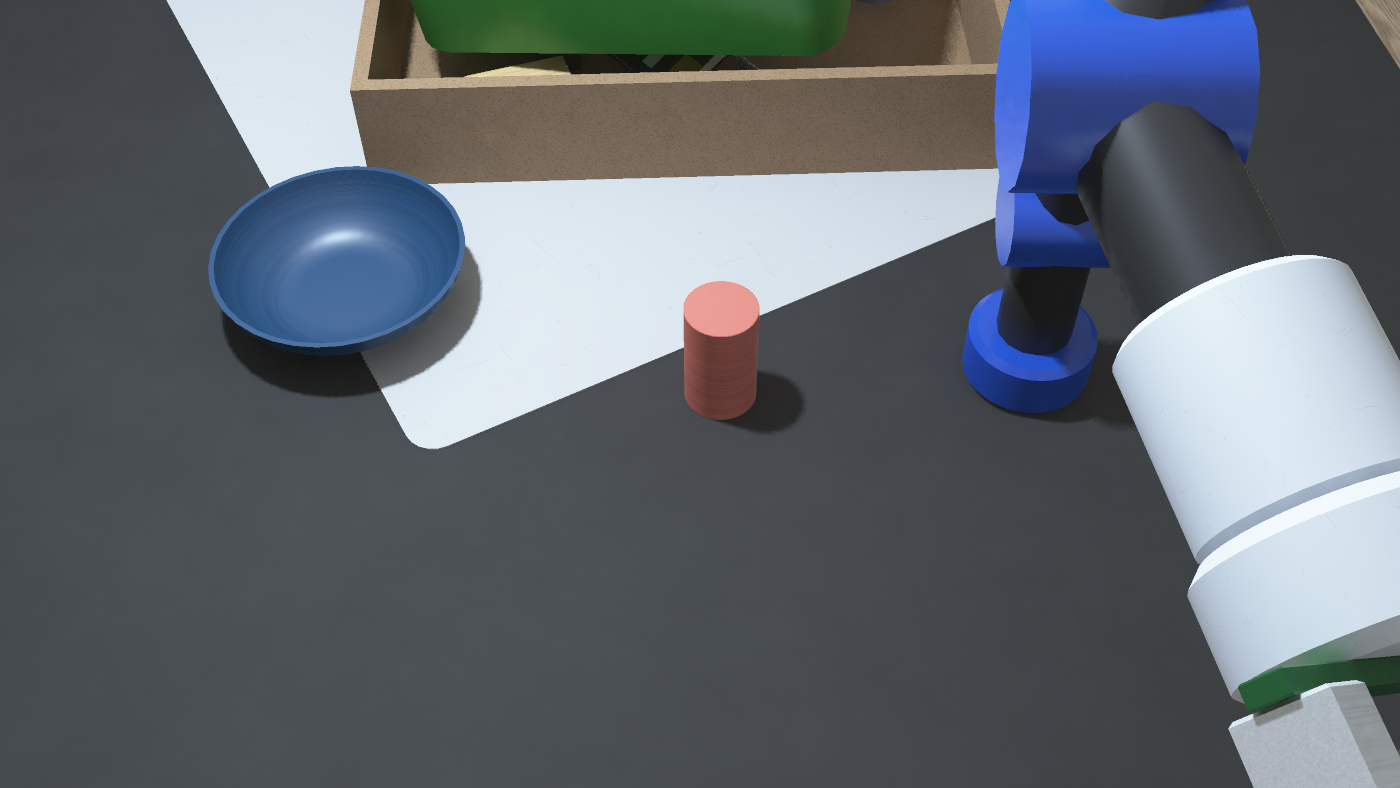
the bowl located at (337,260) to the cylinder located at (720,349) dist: 25.9cm.
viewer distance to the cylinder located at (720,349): 79.4cm.
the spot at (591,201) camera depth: 94.7cm.
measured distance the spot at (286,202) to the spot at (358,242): 4.7cm.
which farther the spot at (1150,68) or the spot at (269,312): The spot at (269,312).
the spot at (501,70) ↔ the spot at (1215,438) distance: 70.3cm.
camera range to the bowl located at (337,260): 91.0cm.
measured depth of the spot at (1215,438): 35.4cm.
